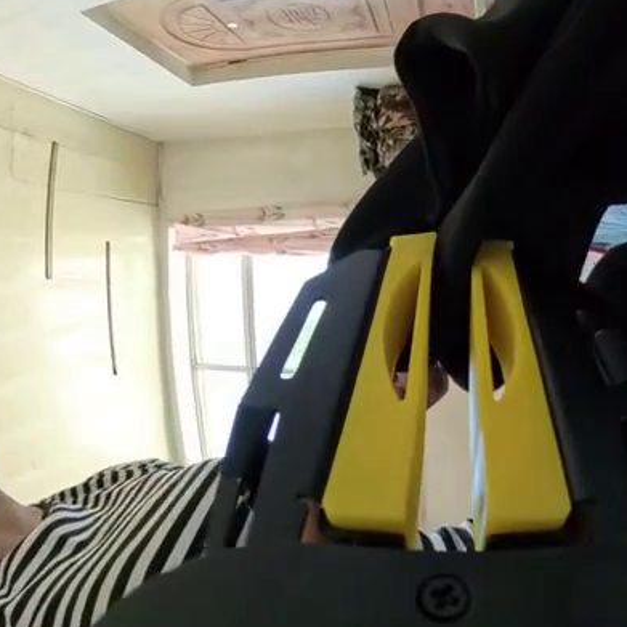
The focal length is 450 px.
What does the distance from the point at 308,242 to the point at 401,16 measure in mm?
1823

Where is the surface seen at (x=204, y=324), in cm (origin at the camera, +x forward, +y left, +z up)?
(402.1, 96.7, -10.9)

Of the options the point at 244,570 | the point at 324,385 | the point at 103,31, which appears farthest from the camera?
the point at 103,31

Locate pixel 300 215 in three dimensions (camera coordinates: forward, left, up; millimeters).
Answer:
(3299, 110, 709)

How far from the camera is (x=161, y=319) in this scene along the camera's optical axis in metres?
3.870

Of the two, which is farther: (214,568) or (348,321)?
(348,321)

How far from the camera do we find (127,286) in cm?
346.2

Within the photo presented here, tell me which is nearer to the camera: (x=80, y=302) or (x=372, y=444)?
(x=372, y=444)

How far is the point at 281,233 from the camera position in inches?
133.54

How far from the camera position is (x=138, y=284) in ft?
11.739

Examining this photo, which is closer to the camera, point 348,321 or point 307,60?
point 348,321

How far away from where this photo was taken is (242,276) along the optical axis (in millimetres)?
3816

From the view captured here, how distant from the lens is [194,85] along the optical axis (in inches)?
98.04

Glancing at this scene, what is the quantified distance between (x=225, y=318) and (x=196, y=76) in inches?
80.84

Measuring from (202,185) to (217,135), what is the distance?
0.410 meters

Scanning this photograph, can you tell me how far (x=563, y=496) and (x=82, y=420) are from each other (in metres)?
3.508

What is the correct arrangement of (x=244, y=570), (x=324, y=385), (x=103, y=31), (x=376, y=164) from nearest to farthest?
1. (x=244, y=570)
2. (x=324, y=385)
3. (x=103, y=31)
4. (x=376, y=164)

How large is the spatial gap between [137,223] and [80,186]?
0.643 m

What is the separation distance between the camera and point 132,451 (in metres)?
3.509

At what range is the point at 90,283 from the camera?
3104 millimetres

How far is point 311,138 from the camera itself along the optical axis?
3.243m

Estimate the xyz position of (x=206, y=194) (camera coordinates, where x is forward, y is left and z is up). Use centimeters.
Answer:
(357.7, 89.4, 91.9)

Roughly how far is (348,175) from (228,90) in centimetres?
107.9
